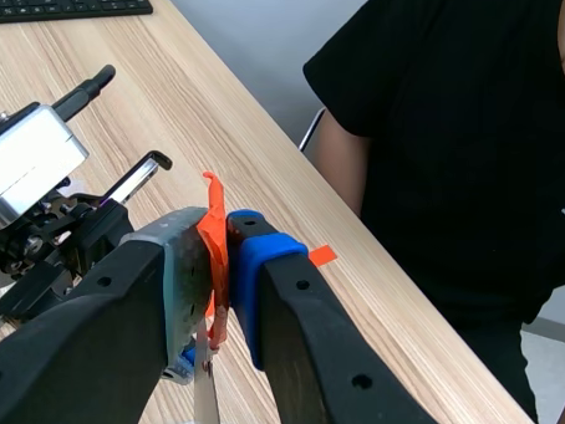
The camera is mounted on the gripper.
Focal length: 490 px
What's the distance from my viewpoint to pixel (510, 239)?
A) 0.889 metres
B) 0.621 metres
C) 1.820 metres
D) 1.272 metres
B
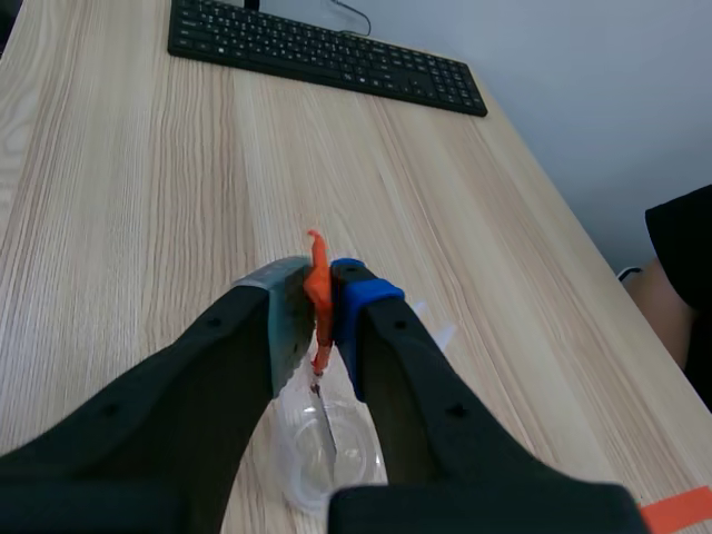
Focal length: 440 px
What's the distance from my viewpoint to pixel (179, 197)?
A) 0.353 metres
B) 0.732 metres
A
